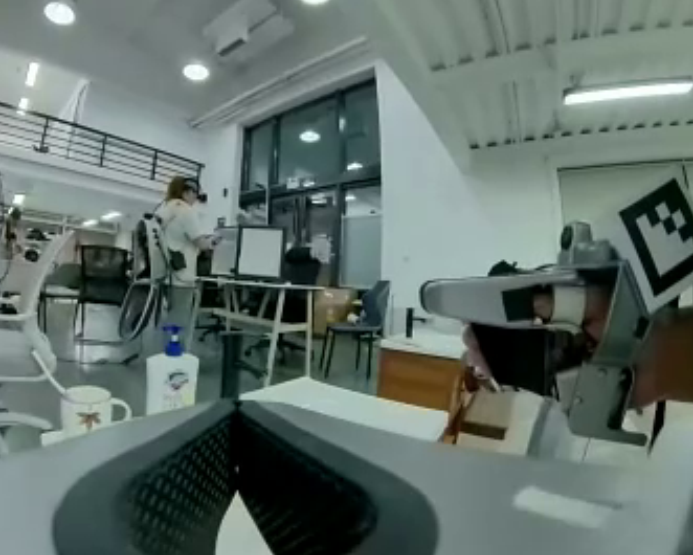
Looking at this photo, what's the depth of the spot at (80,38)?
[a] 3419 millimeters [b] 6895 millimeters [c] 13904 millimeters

a

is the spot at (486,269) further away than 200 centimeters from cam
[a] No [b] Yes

b

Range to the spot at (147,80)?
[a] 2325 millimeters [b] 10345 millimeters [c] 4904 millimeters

c

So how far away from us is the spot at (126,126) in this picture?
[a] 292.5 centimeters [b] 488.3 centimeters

b

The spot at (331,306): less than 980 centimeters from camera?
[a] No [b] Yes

b

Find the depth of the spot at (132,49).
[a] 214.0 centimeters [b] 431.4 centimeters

b

